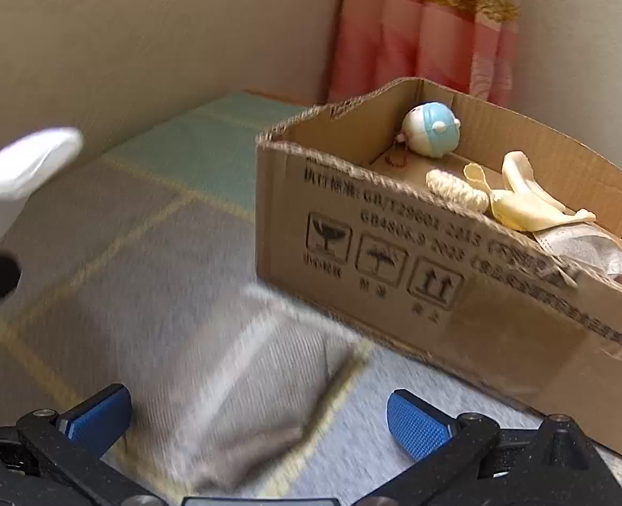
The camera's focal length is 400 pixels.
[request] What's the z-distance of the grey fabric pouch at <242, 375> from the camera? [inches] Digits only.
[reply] 5.7
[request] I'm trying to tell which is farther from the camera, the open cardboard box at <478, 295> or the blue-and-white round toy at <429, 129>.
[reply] blue-and-white round toy
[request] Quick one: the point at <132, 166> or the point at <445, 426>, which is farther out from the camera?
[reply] point at <132, 166>
